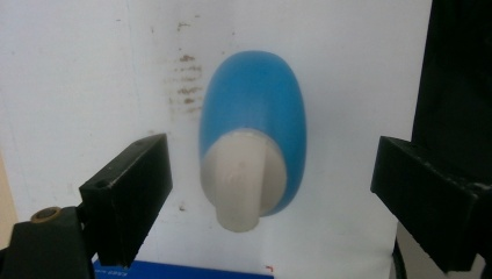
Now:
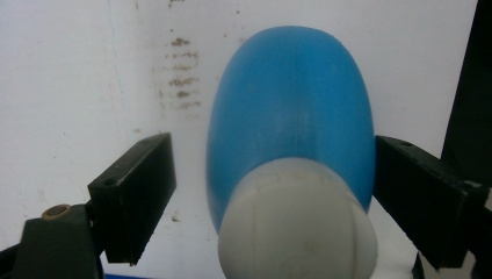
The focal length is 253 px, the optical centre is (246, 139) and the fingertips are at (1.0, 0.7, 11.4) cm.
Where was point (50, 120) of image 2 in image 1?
[79, 124]
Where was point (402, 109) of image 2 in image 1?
[372, 111]
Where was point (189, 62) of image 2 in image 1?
[194, 74]
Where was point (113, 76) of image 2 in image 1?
[132, 86]
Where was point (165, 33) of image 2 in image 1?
[174, 51]
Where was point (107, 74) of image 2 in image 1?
[127, 86]
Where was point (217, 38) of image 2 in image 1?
[217, 55]
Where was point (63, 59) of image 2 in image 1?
[92, 74]
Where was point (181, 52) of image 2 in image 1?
[187, 67]
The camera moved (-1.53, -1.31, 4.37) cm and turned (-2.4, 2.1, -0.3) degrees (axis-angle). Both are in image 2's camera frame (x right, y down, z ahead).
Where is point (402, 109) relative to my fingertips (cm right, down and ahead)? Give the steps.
In image 1: (372, 111)
Lens distortion: small
With the camera's turn undone = (372, 111) rotated by (2.4, -2.1, 0.3) degrees = (361, 101)
Shift in x = 361 − 402 = -41 px
Pixels from centre = 361 − 246 = 115 px
Depth = (focal length × move right − pixels from centre × move ahead) / shift = (253 × (-1.53) − 115 × 4.37) / (-41) = (-387.09 − 502.55) / (-41) = -889.64 / (-41) = 21.7 cm
Right of the camera = (x − centre x) × depth / focal length = (402 − 246) × 21.7 / 253 = 13.4 cm
Down from the camera = (y − centre y) × depth / focal length = (109 − 139) × 21.7 / 253 = -2.6 cm
Offset = (right, down, depth) − fingertips = (13.4, -2.6, 21.7) − (1.0, 0.7, 11.4) = (12.4, -3.3, 10.3) cm
Between the fingers? no
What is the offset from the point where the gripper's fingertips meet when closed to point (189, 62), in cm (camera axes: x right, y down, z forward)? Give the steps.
In image 1: (194, 74)
Lens distortion: small
With the camera's turn undone = (194, 74) rotated by (2.4, -2.1, 0.3) degrees = (184, 62)
Shift in x = 184 − 189 = -5 px, too small to triangulate
Depth ≈ 22.6 cm
Right of the camera = (x − centre x) × depth / focal length = (189 − 246) × 22.6 / 253 = -5.1 cm
Down from the camera = (y − centre y) × depth / focal length = (62 − 139) × 22.6 / 253 = -6.9 cm
Offset = (right, down, depth) − fingertips = (-5.1, -6.9, 22.6) − (1.0, 0.7, 11.4) = (-6.1, -7.6, 11.2) cm
Between the fingers? no
